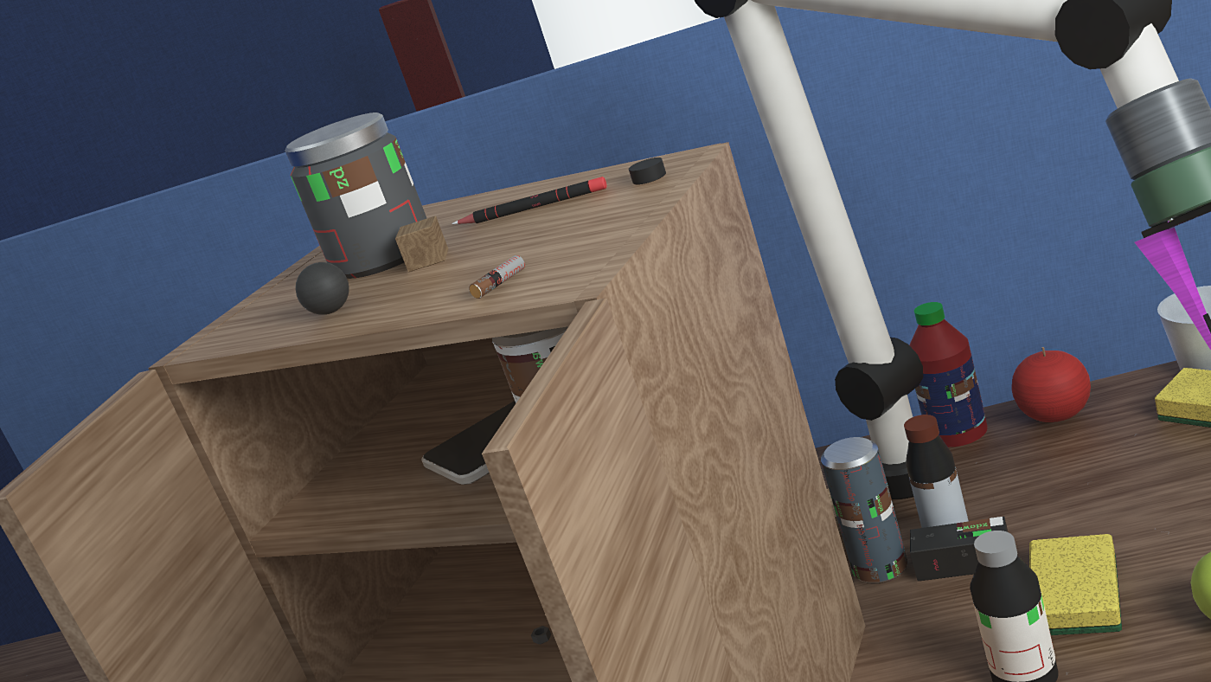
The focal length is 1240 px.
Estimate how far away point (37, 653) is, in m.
1.58
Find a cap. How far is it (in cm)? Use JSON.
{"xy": [647, 170], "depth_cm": 91.6}
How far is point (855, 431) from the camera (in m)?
1.79
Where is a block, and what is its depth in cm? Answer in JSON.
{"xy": [421, 244], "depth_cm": 89.2}
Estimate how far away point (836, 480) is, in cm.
113.0
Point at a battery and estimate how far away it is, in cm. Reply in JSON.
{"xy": [496, 276], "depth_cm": 79.6}
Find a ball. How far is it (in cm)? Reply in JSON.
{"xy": [322, 288], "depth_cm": 84.3}
